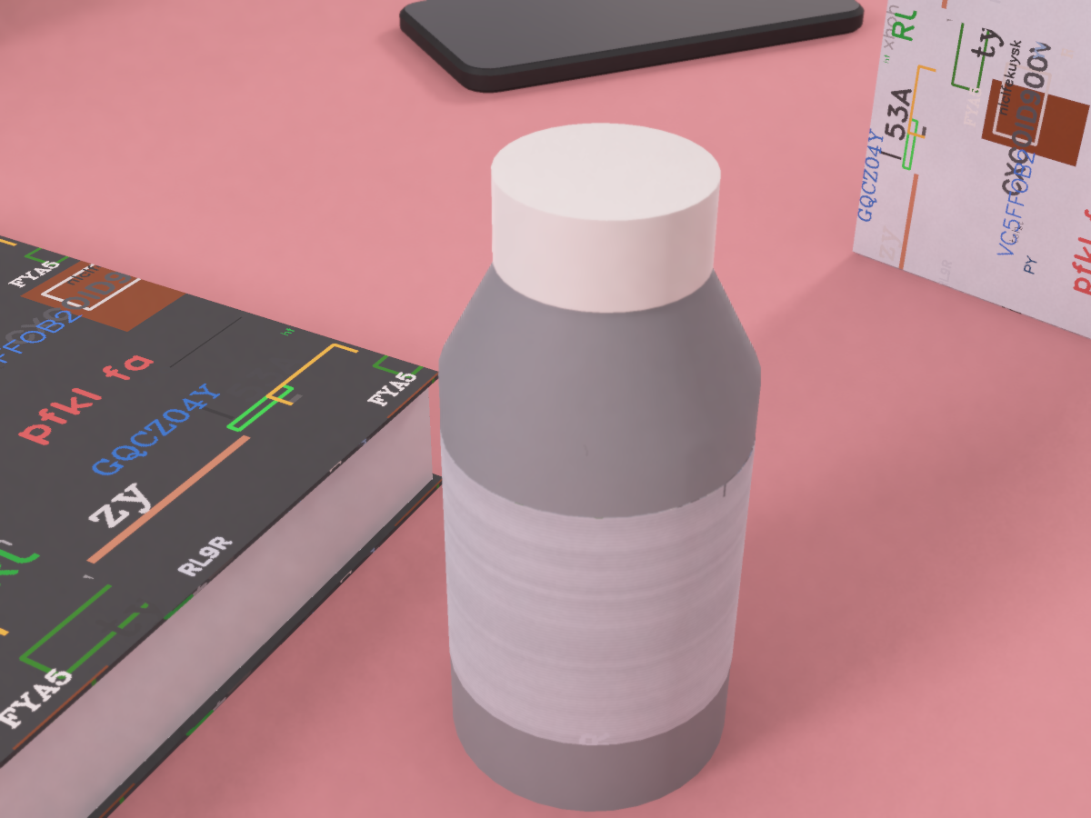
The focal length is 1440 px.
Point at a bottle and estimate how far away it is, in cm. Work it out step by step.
Pixel: (596, 472)
Edge pixels: (442, 467), (752, 467)
Size in the image = 752 - 442 = 310 px
Actual size: about 4.4 cm
Depth = focal length * actual size / size in the image = 1440 * 4.4 / 310 = 20.4 cm
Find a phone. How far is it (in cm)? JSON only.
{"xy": [605, 34], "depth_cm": 49.0}
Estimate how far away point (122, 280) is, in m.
0.309
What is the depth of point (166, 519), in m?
0.241
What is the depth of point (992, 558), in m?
0.276
